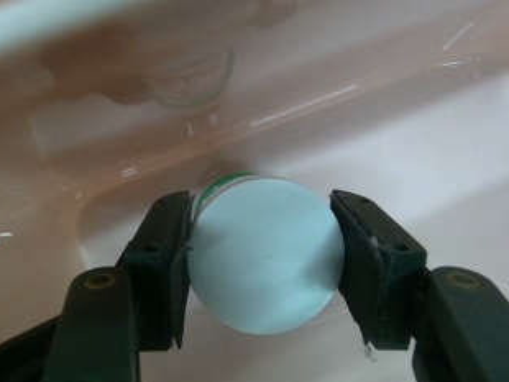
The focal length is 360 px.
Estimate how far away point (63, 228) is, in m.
0.15
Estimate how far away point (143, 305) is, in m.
0.07
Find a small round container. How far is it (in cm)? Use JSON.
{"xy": [266, 256], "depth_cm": 9.0}
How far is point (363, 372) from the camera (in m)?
0.16
